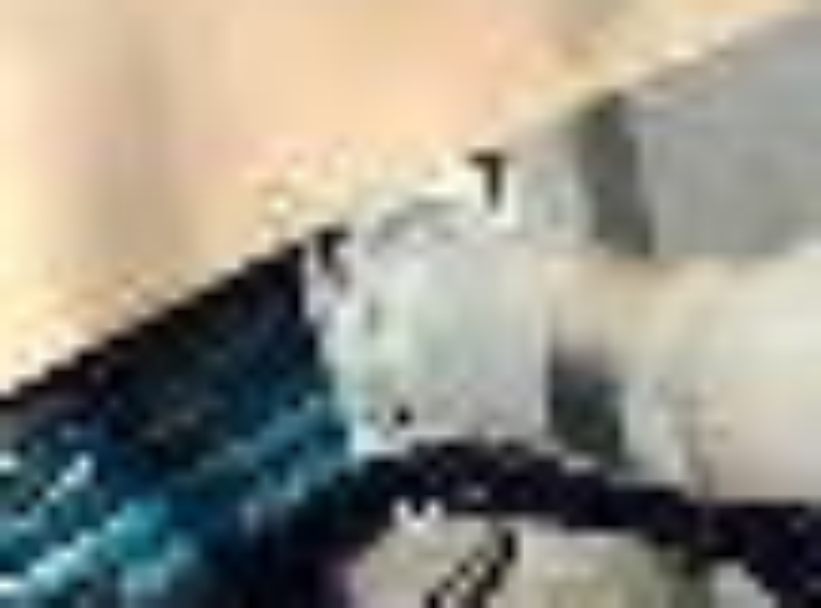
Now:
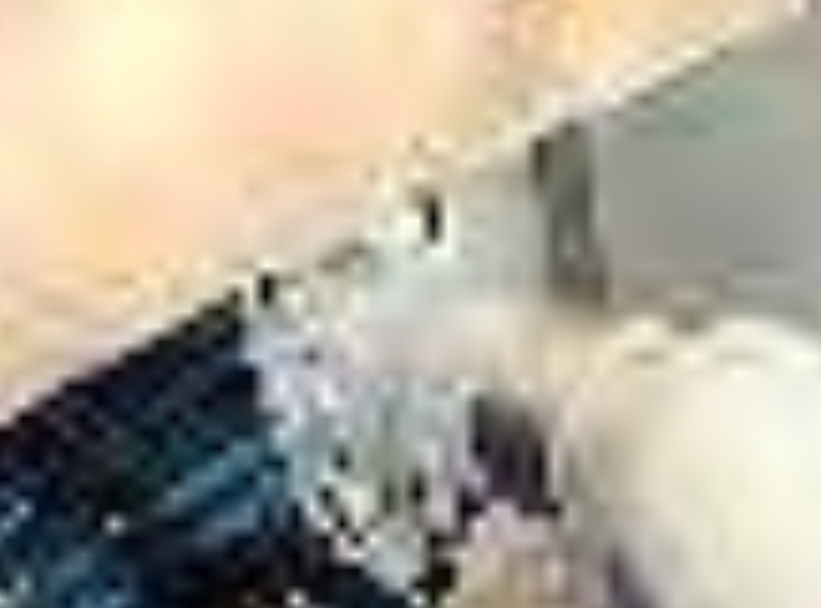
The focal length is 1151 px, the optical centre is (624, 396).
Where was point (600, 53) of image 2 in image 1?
[631, 32]
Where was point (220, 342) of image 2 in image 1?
[278, 295]
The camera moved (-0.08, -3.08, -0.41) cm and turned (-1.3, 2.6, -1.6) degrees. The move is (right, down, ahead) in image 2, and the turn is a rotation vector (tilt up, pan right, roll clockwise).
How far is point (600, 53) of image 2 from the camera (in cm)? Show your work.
Match in image 1: (631, 32)
Lens distortion: too large to triangulate
Depth by eye ≈ 61.2 cm
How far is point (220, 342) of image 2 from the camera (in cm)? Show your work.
Match in image 1: (278, 295)
Lens distortion: too large to triangulate
Depth by eye ≈ 50.8 cm
